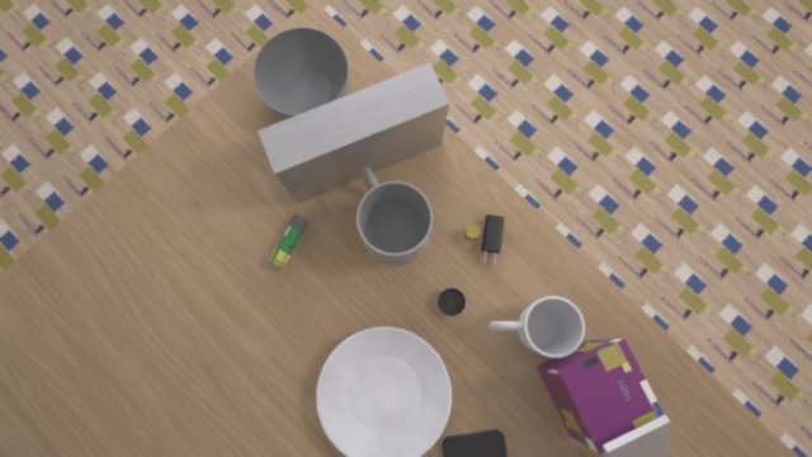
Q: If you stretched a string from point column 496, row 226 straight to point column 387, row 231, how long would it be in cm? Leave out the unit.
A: 14.2
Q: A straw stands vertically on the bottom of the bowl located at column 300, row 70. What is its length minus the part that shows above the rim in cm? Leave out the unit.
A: 6.0
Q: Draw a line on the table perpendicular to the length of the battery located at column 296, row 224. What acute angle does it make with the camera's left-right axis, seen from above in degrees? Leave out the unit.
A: 25
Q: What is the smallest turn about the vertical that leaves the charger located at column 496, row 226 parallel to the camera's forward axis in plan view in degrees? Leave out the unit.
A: 8
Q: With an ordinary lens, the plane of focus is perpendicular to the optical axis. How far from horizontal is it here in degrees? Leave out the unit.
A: 11
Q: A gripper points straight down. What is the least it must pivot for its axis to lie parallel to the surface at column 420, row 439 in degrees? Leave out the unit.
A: 54
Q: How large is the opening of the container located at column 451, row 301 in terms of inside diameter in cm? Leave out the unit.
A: 3.2
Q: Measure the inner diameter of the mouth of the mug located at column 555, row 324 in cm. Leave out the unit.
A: 6.4
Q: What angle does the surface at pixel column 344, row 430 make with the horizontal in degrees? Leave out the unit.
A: 35
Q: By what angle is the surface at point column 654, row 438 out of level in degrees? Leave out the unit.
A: 50
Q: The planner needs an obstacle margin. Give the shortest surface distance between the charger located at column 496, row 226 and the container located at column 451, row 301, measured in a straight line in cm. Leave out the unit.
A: 4.8
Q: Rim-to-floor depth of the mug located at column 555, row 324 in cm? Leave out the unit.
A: 6.7
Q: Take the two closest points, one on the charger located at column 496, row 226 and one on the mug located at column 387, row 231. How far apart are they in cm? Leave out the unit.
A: 6.9
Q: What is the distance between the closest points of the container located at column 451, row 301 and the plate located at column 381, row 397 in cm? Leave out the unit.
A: 4.2
